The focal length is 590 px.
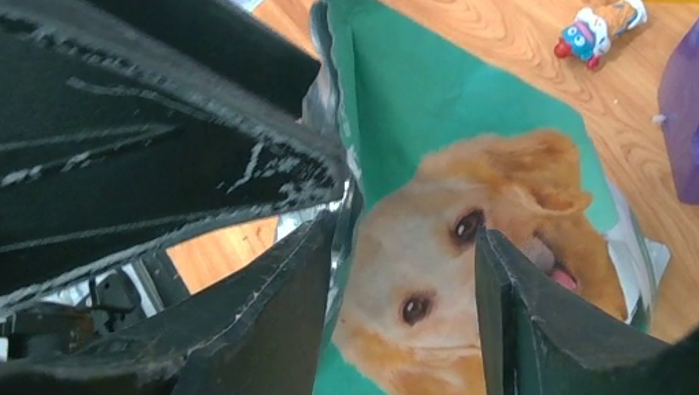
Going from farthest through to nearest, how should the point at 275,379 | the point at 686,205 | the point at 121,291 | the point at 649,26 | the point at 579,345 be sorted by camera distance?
the point at 121,291, the point at 649,26, the point at 686,205, the point at 275,379, the point at 579,345

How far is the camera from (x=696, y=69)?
0.335 metres

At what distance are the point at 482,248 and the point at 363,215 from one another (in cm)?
6.1

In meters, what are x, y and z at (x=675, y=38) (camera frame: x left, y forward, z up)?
(-0.270, 0.450, 0.132)

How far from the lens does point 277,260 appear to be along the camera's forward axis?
11.7 cm

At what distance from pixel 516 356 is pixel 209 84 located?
0.071 m

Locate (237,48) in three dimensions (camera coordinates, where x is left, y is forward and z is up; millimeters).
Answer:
(27, 144, 36)

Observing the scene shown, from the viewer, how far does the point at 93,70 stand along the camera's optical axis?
101 mm

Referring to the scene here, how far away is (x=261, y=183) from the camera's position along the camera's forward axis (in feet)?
0.401

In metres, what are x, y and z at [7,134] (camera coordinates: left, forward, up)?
(0.057, 0.106, 0.011)

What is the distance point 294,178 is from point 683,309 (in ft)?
1.249

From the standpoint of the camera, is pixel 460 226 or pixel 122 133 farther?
pixel 460 226

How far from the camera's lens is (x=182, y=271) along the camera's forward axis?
590mm

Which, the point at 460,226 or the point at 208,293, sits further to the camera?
the point at 460,226

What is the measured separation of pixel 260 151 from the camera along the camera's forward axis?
0.383 feet

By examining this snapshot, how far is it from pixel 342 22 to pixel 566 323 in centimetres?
10.2

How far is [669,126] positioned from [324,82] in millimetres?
360

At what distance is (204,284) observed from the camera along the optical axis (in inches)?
22.62

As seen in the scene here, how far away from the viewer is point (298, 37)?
615mm

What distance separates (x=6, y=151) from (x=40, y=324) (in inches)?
15.58

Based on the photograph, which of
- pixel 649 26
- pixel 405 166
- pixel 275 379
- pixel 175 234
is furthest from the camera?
pixel 649 26

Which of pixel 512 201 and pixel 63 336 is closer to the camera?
pixel 512 201

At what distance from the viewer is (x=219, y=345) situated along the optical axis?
7.9cm
